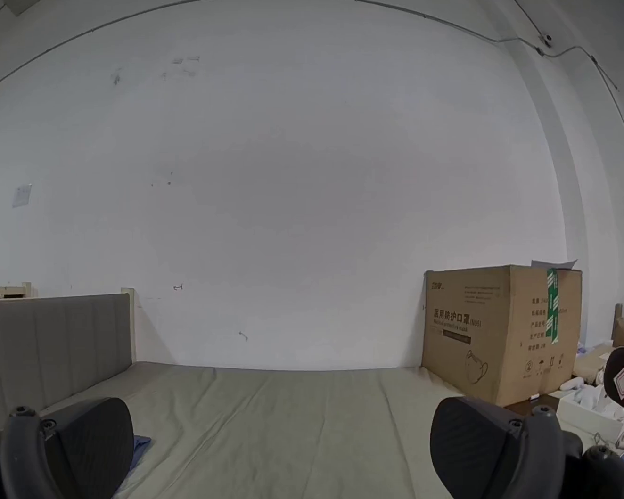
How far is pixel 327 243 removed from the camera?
130.9 centimetres

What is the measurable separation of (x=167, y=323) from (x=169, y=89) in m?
1.392

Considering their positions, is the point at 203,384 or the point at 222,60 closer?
the point at 203,384

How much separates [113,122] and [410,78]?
192.6 cm

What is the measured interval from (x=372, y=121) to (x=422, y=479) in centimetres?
159.4

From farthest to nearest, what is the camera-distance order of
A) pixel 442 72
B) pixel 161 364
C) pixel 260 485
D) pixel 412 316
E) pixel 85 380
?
pixel 442 72 > pixel 412 316 > pixel 161 364 > pixel 85 380 > pixel 260 485

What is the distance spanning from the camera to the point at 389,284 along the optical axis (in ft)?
4.338

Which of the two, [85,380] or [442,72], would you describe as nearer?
[85,380]

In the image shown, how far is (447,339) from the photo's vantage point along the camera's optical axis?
1.081 meters

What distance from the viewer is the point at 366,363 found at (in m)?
1.258

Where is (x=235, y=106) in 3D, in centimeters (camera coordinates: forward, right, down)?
(134.9, -40.6, -81.9)

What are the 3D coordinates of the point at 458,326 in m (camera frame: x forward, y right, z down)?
(1.016, 0.634, 0.311)

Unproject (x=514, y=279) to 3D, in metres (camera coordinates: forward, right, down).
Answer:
(0.741, 0.686, 0.082)

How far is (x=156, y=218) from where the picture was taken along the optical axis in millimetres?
1223

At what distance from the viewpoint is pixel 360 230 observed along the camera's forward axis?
4.386 feet

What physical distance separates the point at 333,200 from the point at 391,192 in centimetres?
32.3

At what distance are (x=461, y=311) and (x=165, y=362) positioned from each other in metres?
1.415

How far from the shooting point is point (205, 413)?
0.679m

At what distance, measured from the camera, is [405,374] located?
112.8cm

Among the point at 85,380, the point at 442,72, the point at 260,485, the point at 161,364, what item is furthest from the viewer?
the point at 442,72

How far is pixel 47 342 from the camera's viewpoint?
20.38 inches

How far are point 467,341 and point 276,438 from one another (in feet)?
2.677

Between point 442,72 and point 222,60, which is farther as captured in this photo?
point 442,72
